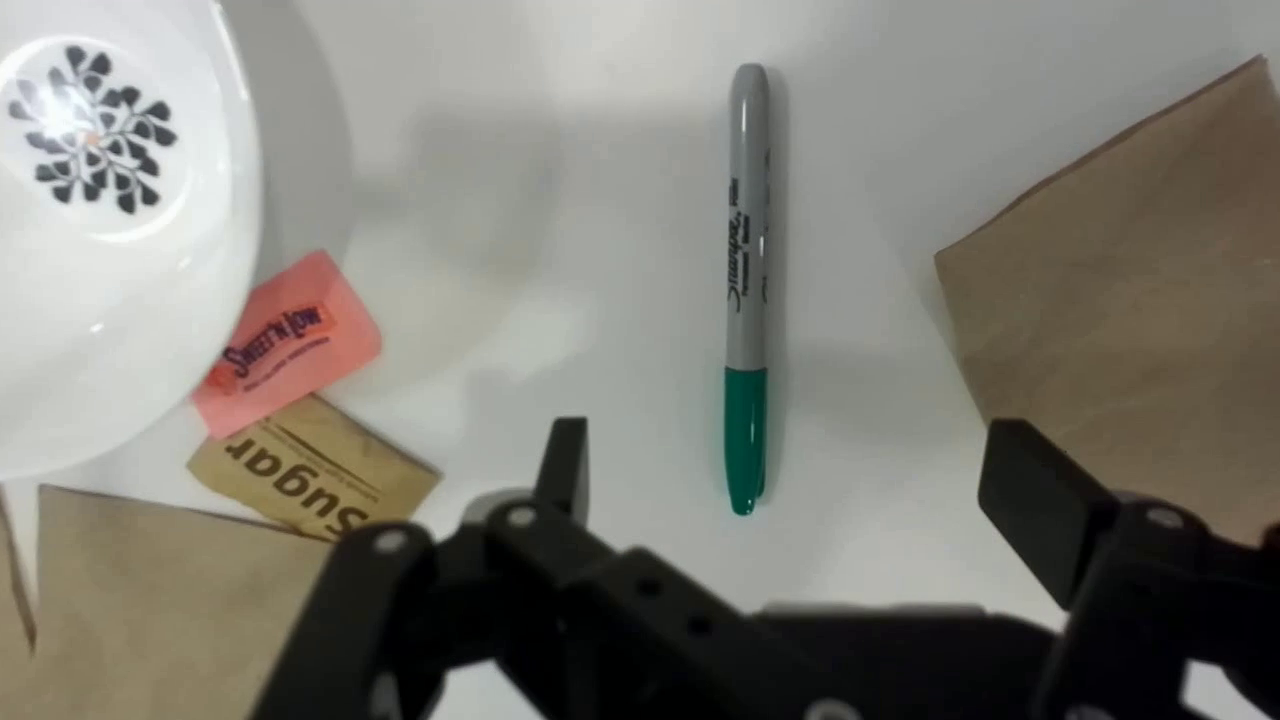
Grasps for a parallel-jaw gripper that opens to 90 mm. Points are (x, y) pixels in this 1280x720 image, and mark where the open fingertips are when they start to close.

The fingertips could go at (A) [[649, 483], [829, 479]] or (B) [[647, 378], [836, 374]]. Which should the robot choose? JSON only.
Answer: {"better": "B", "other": "off_balance"}

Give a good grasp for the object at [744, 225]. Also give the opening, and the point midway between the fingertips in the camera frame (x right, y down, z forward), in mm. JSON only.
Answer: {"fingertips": [[688, 308], [799, 303]], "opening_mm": 35, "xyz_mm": [31, -17, 227]}

